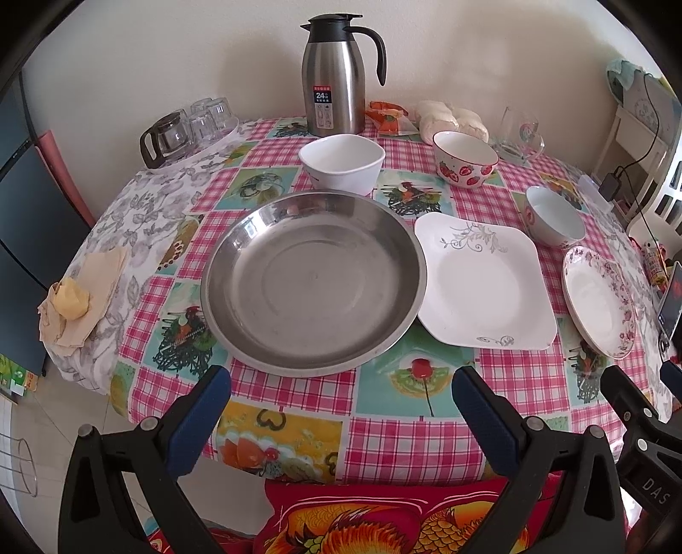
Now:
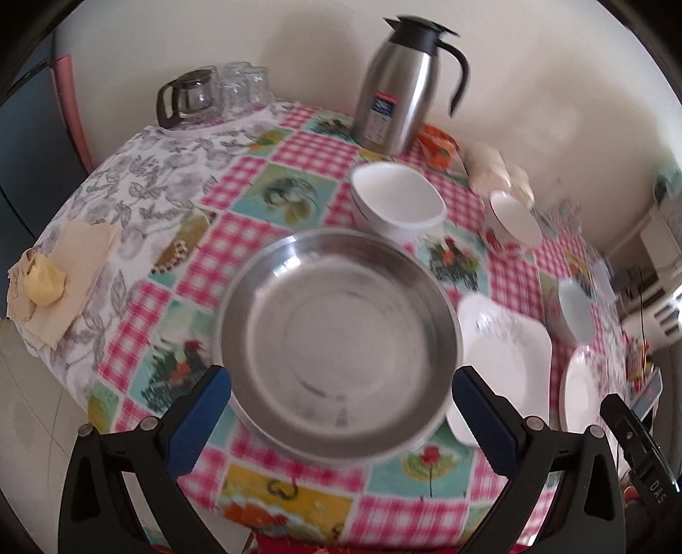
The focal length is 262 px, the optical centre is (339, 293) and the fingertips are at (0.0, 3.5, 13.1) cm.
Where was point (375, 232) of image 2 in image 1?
[328, 188]
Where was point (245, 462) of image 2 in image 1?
[237, 396]
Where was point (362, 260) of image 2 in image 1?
[322, 213]
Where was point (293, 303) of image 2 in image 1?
[267, 258]
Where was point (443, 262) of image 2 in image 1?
[402, 201]
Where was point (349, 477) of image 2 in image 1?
[335, 397]
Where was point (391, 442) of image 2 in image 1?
[368, 349]
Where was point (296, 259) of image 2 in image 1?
[265, 225]
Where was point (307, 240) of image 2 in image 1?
[269, 208]
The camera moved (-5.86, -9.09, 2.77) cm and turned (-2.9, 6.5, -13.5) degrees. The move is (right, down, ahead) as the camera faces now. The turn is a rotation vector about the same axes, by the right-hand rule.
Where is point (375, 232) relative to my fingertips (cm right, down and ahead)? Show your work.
Match in image 1: (328, 188)
Lens distortion: too large to triangulate
Depth ≈ 29.2 cm
Right of the camera ≈ 4.1 cm
Down from the camera ≈ -7.0 cm
Offset = (right, down, depth) − fingertips = (4.1, -7.0, 29.2) − (0.0, 3.5, 13.1) = (4.1, -10.5, 16.1) cm
Would the fingertips close on that exact spot? no
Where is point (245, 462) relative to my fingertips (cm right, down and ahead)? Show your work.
Match in image 1: (237, 396)
Lens distortion: too large to triangulate
Depth ≈ 18.6 cm
Right of the camera ≈ -8.3 cm
Down from the camera ≈ 15.0 cm
Offset = (right, down, depth) − fingertips = (-8.3, 15.0, 18.6) − (0.0, 3.5, 13.1) = (-8.3, 11.5, 5.5) cm
Would the fingertips close on that exact spot? no
